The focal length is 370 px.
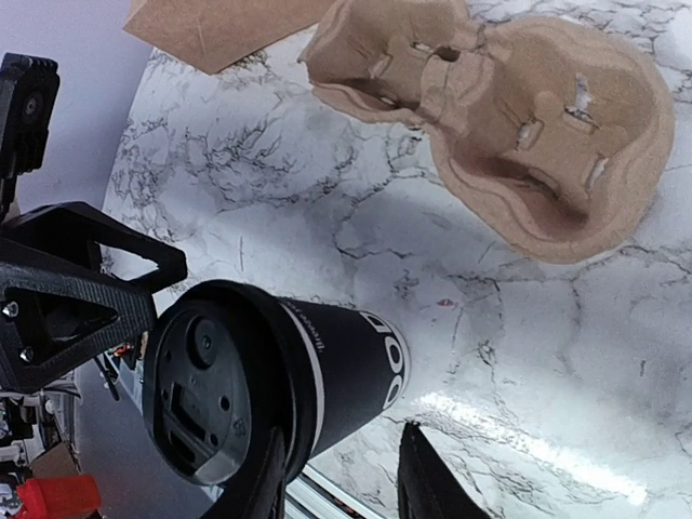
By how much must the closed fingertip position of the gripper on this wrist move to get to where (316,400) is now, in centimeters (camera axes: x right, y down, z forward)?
(-0.8, -0.5, 2.2)

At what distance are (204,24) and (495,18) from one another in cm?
24.9

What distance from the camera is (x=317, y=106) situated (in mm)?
271

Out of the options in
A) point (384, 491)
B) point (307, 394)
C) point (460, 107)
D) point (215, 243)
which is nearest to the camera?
point (307, 394)

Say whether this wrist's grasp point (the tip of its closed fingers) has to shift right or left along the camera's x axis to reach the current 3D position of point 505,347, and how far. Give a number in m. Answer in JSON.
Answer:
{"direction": "right", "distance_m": 0.085}

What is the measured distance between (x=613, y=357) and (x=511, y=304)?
6.1 cm

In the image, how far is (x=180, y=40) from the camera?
302 mm

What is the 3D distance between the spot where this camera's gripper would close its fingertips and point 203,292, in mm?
74

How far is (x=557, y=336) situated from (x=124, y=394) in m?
0.511

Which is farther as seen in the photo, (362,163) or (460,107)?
(362,163)

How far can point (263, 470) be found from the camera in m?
0.071

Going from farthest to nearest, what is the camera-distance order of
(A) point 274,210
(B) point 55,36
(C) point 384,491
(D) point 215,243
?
(B) point 55,36
(D) point 215,243
(A) point 274,210
(C) point 384,491

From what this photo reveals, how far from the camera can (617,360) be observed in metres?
0.139

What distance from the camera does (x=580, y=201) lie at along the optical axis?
0.154m

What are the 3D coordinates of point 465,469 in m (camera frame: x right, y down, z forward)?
(0.072, 0.119, 0.176)

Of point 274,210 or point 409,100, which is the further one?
point 274,210

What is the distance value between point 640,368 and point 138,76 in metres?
0.758

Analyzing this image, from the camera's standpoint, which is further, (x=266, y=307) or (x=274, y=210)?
(x=274, y=210)

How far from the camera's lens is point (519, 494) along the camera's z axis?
0.512 ft

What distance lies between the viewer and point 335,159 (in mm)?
254

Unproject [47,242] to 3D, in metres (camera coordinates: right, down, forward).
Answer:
(-0.149, -0.007, 0.152)

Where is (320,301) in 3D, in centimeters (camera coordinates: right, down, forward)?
(-1.1, 3.0, 24.9)

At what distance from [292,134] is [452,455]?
25.2 centimetres

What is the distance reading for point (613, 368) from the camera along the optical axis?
140 mm

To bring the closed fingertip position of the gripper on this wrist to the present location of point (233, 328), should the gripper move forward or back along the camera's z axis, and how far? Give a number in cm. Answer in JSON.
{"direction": "forward", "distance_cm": 2.1}

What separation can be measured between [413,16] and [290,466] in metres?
0.238

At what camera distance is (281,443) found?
87 mm
